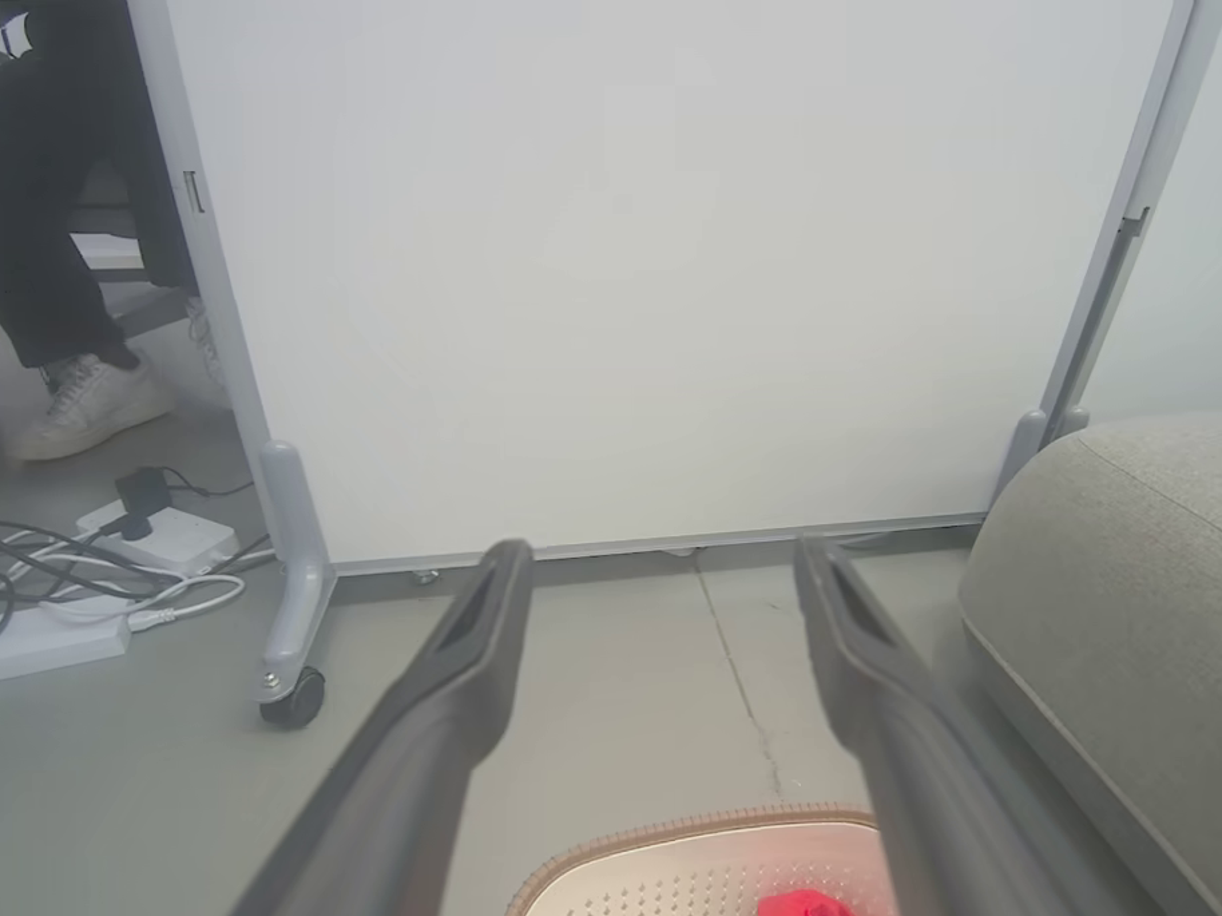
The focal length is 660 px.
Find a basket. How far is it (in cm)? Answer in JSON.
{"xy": [649, 893], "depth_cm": 43.0}
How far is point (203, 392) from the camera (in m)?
1.341
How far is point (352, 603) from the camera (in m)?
0.812
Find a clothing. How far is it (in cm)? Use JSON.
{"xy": [12, 138], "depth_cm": 88.1}
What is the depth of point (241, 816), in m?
0.565
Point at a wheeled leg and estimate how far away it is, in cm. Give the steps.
Location: (285, 683)
Endpoints: (291, 726), (300, 459)
Span in pixels = √((300 - 291)² + (726 - 459)²) = 267 px
Physical span ≈ 26.7 cm
Distance = focal length · physical span / span in pixels = 660 · 26.7 / 267 = 66.0 cm
